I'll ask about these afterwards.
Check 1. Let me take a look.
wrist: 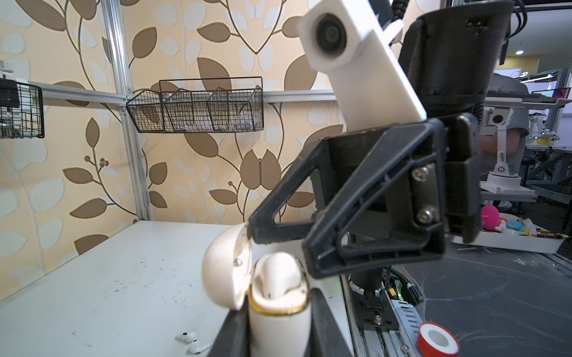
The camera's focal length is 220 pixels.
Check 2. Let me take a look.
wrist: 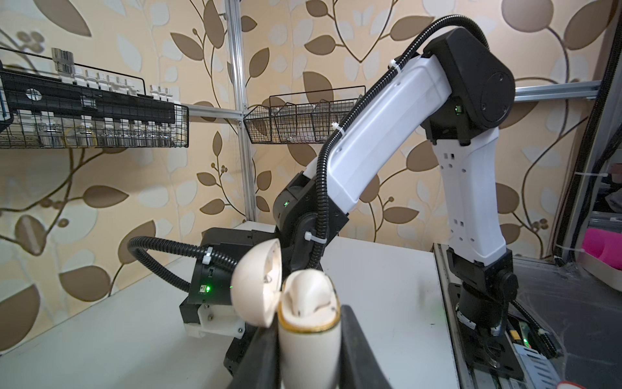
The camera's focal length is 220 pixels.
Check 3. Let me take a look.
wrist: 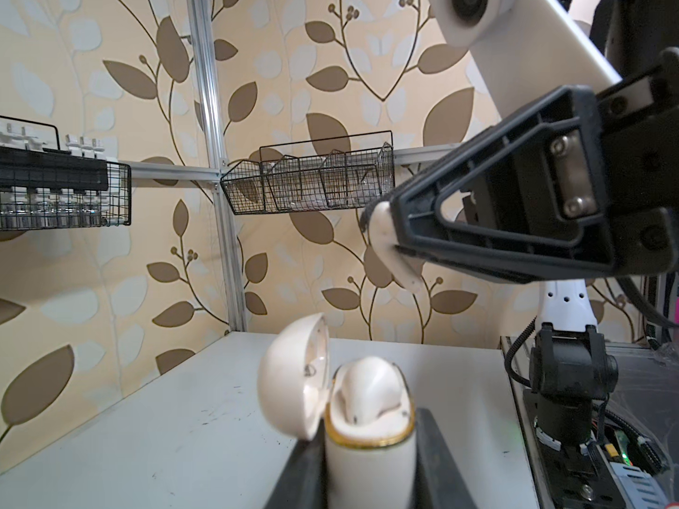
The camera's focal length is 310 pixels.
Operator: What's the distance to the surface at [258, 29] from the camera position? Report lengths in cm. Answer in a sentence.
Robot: It's about 80.0cm away.
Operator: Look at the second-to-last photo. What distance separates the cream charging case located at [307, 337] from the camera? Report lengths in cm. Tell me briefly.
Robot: Looks like 6.6cm.
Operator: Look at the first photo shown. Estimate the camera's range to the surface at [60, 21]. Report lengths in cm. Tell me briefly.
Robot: Around 54.9cm.
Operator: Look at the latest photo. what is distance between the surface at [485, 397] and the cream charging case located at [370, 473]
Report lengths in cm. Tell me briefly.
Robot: 52.3cm or so.
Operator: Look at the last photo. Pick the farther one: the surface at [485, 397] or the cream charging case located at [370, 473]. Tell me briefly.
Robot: The surface at [485, 397], by depth.
